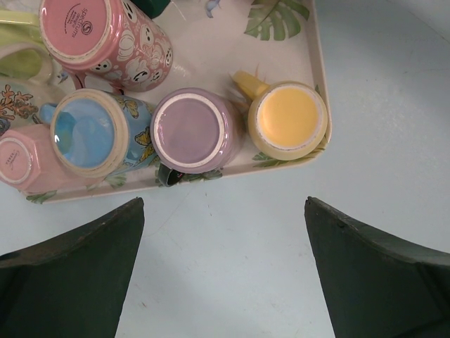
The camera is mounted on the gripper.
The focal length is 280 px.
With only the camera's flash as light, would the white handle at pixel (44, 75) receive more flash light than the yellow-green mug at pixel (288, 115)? No.
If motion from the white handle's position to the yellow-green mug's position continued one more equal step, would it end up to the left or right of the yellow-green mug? Right.
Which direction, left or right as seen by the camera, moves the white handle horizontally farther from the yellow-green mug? Left.
